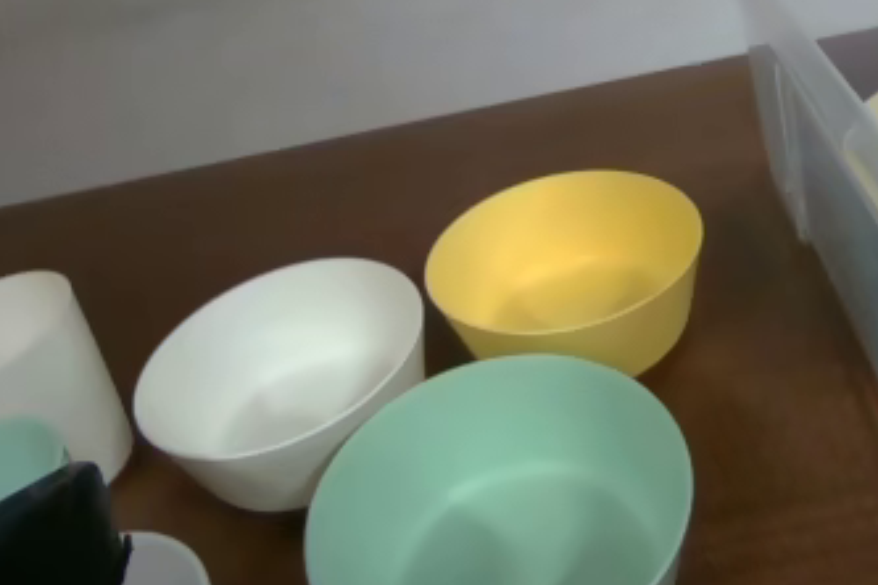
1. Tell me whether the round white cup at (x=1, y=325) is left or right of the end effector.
left
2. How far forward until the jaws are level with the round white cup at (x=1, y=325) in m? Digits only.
0.234
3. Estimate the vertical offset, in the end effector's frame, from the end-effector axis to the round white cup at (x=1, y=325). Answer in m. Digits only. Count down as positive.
0.135
